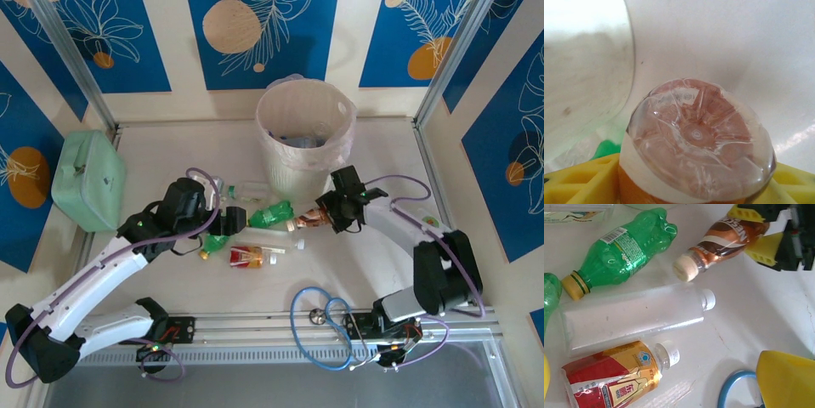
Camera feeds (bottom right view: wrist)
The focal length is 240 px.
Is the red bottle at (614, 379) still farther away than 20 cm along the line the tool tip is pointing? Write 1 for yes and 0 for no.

0

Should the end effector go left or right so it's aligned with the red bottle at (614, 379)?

left

